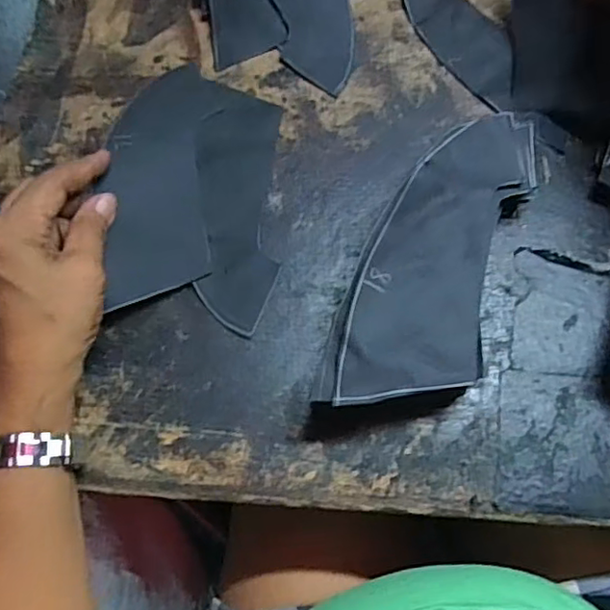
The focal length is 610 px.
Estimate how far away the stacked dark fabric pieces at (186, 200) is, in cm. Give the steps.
Edge pixels: (224, 86), (226, 328)
True span ≈ 15.0 cm
Span in the image = √((226 − 224)² + (328 − 86)²) = 242 px
Distance from the camera = focal length × true span / span in the image = 610 × 15.0 / 242 = 37.8 cm
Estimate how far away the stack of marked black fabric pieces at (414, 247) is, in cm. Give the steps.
Edge pixels: (475, 120), (393, 399)
True span ≈ 16.8 cm
Span in the image = √((475 − 393)² + (399 − 120)²) = 291 px
Distance from the camera = focal length × true span / span in the image = 610 × 16.8 / 291 = 35.2 cm
